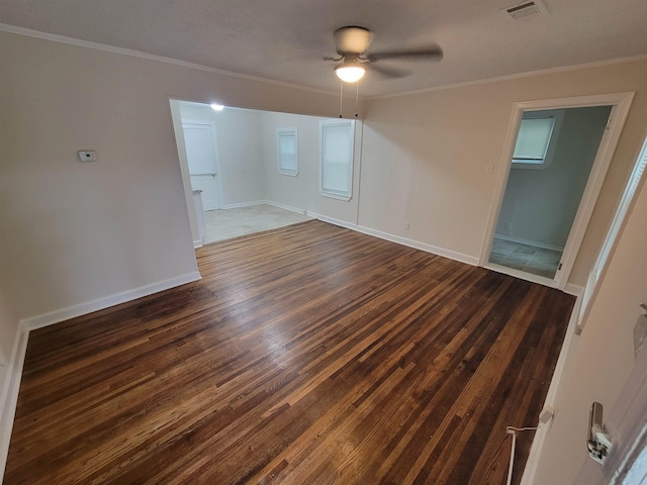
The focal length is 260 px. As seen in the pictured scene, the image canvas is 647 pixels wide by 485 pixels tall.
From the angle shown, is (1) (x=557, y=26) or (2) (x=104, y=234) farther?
(2) (x=104, y=234)

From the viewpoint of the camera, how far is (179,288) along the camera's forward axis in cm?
309

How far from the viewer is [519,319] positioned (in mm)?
2549

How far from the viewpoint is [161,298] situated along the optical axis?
9.41ft

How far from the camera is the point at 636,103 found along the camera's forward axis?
7.83 ft

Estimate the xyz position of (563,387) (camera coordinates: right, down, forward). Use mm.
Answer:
(1297, 784, 1417)

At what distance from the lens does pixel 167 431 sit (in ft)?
5.04

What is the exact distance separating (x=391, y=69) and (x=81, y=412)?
11.5ft

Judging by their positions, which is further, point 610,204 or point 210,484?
point 610,204

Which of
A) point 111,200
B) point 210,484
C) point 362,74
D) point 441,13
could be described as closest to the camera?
point 210,484

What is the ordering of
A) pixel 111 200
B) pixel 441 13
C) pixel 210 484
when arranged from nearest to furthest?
pixel 210 484 → pixel 441 13 → pixel 111 200

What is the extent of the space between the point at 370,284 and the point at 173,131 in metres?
2.75

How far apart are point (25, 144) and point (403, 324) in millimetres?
3516

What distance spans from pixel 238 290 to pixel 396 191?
2.98 meters

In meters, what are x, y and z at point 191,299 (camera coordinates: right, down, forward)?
(-1.44, 0.62, 2.86)

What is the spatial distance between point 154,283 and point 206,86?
2254 mm

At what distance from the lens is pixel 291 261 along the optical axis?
3842 mm

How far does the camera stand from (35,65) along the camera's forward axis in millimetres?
2021

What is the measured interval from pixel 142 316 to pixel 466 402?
9.38 ft

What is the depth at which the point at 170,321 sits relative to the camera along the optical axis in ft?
8.16

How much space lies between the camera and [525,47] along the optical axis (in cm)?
219

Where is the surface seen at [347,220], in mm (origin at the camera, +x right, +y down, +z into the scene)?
(490, -448, 5406)

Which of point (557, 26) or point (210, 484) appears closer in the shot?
point (210, 484)
